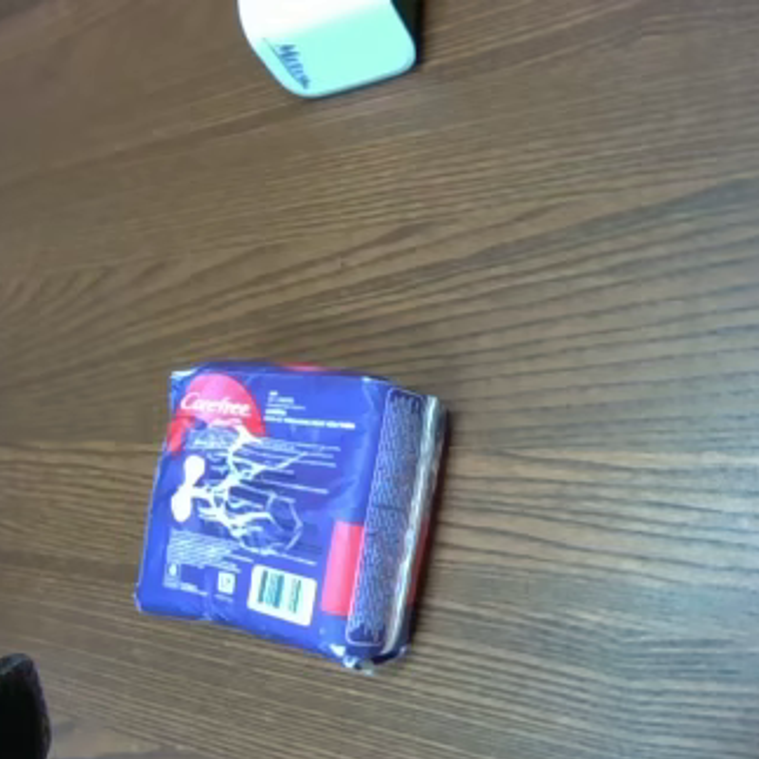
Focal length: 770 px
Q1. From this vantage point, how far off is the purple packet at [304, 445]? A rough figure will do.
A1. 332 mm

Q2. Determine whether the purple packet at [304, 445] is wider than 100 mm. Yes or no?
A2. Yes

